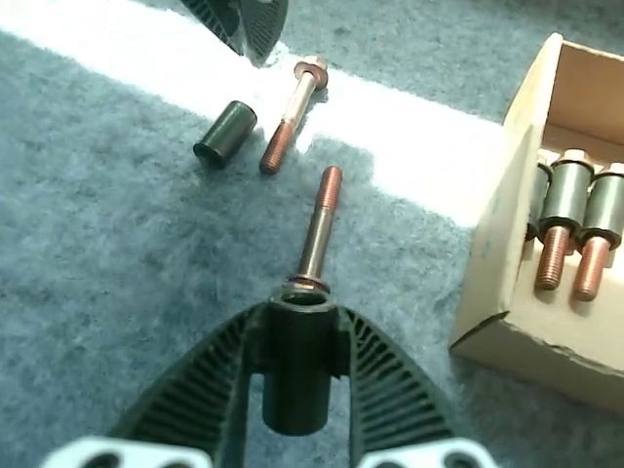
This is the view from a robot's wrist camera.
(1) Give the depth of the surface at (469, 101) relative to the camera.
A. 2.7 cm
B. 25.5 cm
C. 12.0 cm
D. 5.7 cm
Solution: B. 25.5 cm
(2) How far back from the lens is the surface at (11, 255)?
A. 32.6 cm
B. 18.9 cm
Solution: B. 18.9 cm
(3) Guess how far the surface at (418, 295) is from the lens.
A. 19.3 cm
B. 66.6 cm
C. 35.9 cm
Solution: A. 19.3 cm
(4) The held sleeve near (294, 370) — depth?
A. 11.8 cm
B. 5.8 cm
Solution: A. 11.8 cm
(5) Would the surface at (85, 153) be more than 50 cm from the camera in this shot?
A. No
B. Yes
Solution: A. No
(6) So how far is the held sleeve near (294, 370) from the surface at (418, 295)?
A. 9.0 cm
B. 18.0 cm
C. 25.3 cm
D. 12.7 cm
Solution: A. 9.0 cm
